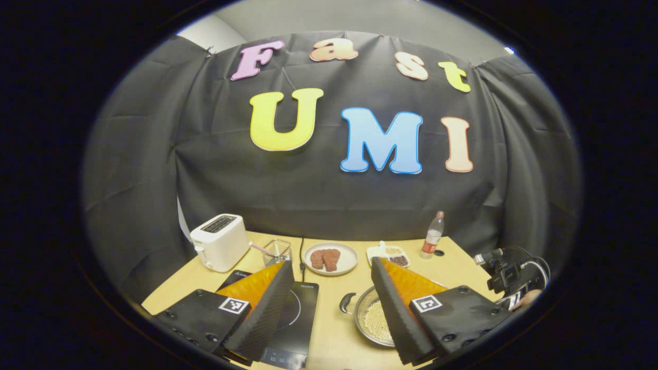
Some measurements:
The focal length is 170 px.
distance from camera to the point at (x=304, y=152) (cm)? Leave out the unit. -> 64.5
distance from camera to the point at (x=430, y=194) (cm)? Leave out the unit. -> 64.6
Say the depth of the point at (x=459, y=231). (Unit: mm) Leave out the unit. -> 661
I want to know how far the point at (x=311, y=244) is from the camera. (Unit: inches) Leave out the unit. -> 27.0
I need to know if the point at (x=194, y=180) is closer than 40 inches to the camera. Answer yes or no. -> Yes.
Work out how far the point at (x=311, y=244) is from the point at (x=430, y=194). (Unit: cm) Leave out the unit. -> 58.9
